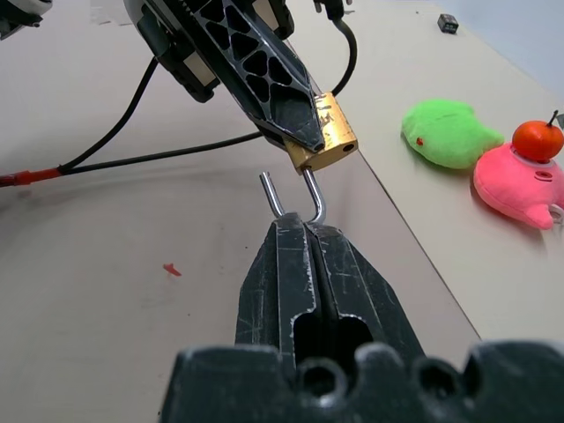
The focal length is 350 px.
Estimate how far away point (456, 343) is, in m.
0.260
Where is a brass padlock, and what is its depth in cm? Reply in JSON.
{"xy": [339, 137], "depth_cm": 12.2}
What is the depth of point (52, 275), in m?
0.244
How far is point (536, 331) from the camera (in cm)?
27.5
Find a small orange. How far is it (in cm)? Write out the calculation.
Position in the image: (538, 140)
Endpoints: (532, 120), (547, 161)
Span in the image = √((547 − 532)² + (161 − 120)²) = 44 px
True span ≈ 4.1 cm
Depth = focal length × true span / span in the image = 350 × 4.1 / 44 = 32.6 cm
